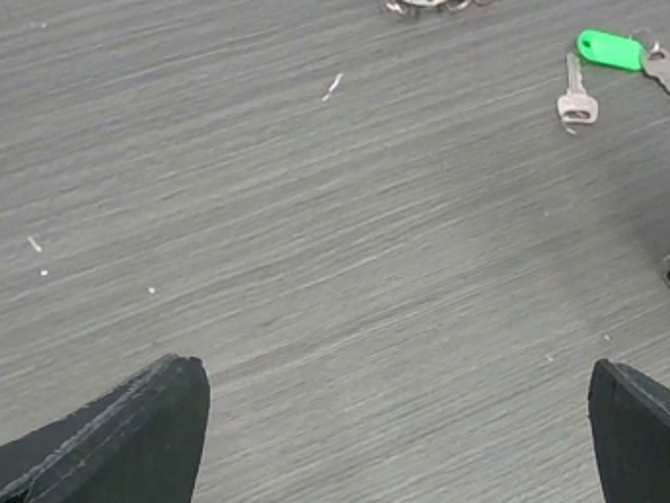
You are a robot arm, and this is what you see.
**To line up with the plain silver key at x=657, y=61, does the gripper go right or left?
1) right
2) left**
1) right

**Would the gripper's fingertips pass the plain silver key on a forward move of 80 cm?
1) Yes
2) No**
1) Yes

